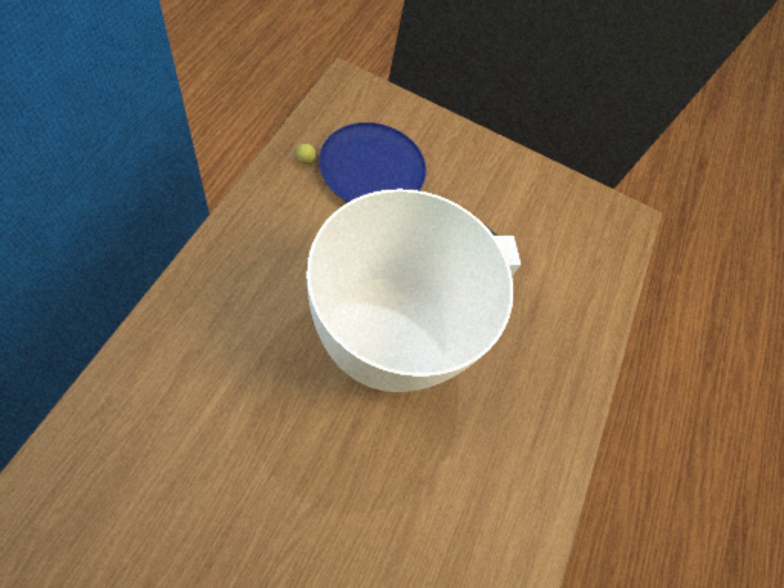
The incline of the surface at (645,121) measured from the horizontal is 90 deg.
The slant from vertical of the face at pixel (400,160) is 89 deg.
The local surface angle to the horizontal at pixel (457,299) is 74 deg.
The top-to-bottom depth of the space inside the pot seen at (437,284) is 15.0 cm.
